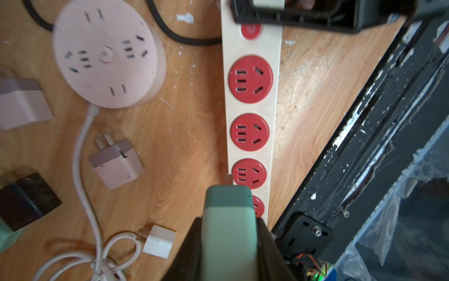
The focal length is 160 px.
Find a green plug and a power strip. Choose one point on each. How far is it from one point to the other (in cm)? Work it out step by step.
Green plug: at (228, 201), depth ≈ 7.9 cm
Power strip: at (250, 107), depth ≈ 14.2 cm
Gap in the image plane ≈ 5.9 cm
Depth gap = 14.2 - 7.9 = 6.3 cm
Total distance = √(gap in the image plane² + depth gap²) = √(5.9² + 6.3²) = 8.6 cm
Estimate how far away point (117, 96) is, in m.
0.17
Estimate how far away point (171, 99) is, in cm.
19.6
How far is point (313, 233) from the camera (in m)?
0.23
